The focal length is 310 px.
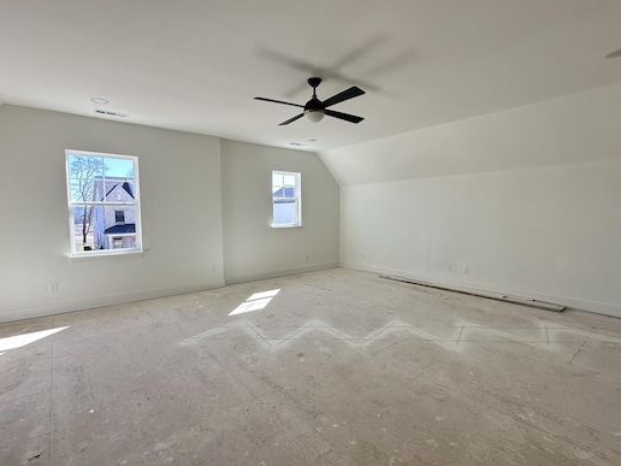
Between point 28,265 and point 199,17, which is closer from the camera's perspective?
point 199,17

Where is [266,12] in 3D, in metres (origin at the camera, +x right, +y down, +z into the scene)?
(-0.30, -1.51, 2.14)

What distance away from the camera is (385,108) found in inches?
161

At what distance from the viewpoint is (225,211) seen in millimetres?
5758

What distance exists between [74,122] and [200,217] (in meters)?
2.15

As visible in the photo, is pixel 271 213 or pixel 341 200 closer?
pixel 271 213

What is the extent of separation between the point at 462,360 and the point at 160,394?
262 centimetres

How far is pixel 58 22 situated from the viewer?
2194 millimetres

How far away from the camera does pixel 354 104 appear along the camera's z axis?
389 cm

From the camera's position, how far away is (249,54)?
267 cm

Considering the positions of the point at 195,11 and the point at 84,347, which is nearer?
the point at 195,11

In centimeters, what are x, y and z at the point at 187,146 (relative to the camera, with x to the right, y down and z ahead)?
(-209, -146, 517)

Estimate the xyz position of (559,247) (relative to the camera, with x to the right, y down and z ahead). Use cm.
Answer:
(360, 21, 453)

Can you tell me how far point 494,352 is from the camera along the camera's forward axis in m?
3.02

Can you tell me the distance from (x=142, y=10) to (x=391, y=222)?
5.55m

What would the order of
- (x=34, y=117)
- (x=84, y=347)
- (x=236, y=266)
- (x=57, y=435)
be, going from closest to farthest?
(x=57, y=435) < (x=84, y=347) < (x=34, y=117) < (x=236, y=266)

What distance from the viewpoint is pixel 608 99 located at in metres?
3.51

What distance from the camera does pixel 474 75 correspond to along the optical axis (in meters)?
3.11

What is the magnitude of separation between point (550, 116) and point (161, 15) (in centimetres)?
444

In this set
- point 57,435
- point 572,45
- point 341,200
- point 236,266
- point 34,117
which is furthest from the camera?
point 341,200

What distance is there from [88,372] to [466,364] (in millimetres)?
3363

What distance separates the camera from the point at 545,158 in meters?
4.50

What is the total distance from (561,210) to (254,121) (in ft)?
15.2
